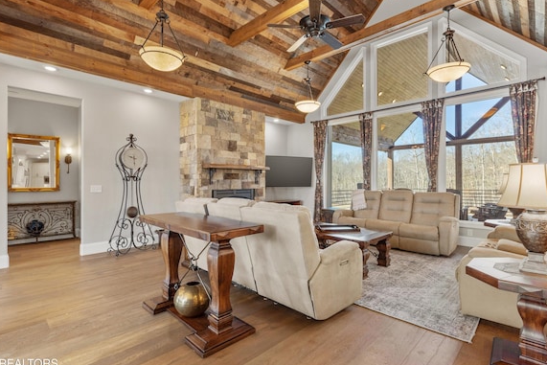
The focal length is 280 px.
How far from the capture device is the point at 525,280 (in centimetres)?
175

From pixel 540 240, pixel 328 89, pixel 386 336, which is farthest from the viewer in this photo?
pixel 328 89

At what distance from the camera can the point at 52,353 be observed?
82.9 inches

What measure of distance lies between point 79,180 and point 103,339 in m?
5.45

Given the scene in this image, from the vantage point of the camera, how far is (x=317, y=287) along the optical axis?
2360 millimetres

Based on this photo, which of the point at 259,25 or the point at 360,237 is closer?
the point at 360,237

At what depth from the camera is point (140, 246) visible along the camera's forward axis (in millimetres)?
5405

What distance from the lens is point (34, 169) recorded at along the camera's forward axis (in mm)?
5913

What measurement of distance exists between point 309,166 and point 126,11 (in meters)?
5.50

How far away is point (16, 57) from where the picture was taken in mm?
3940

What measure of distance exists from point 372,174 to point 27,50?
6.75 meters

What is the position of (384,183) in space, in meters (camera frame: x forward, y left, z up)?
(6.78, -2.73, -0.02)

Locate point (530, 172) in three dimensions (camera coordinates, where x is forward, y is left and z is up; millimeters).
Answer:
(1777, -1666, 63)

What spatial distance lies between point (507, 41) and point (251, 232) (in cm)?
609

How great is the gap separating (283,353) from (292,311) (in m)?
0.67

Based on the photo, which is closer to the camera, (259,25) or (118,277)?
(118,277)

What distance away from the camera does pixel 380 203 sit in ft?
18.7

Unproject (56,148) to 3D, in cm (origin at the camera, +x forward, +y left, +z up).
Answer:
(617, 477, 74)

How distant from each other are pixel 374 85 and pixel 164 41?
4853mm

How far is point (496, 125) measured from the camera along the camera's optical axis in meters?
5.27

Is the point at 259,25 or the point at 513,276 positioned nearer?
the point at 513,276

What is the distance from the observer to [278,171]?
7.71 metres

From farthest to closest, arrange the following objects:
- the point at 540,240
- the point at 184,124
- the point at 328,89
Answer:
the point at 328,89 > the point at 184,124 > the point at 540,240
